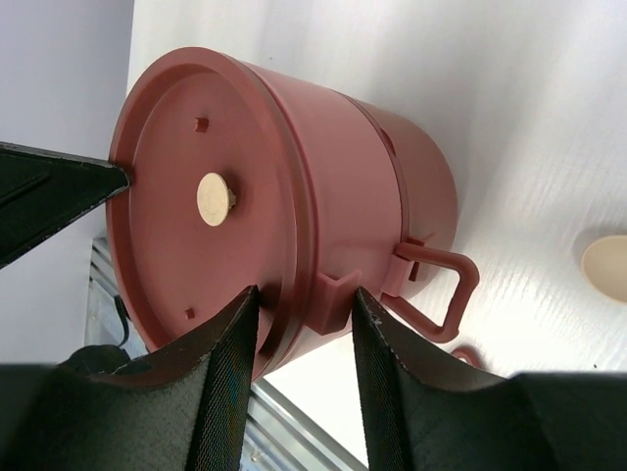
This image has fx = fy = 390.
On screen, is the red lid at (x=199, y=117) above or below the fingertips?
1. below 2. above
2.
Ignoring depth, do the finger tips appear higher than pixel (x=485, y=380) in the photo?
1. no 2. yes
2.
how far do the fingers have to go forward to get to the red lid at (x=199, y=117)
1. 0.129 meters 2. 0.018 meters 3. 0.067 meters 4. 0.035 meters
3.
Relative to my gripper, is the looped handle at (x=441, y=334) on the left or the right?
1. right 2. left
1.
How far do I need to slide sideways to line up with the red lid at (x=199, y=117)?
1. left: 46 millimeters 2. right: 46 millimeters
1.
